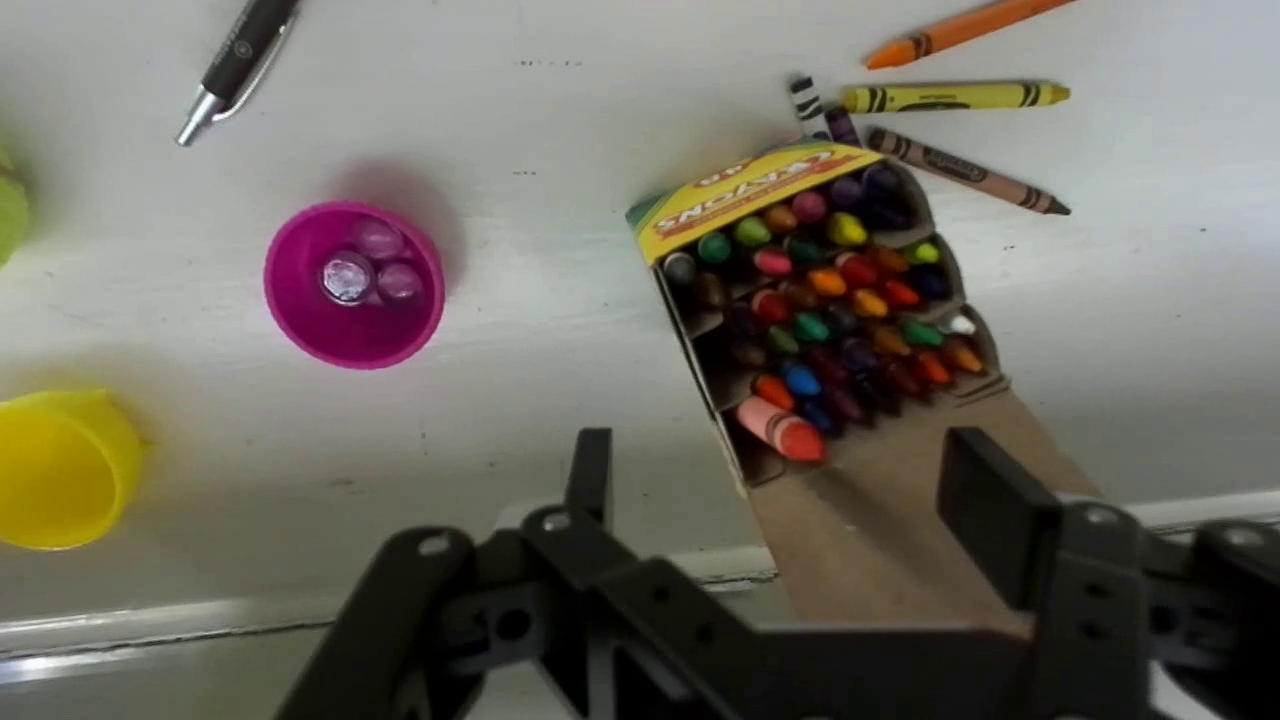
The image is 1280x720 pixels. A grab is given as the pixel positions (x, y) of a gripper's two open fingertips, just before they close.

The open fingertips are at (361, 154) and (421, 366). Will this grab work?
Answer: Yes

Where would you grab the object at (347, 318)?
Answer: [[281, 189], [455, 341]]

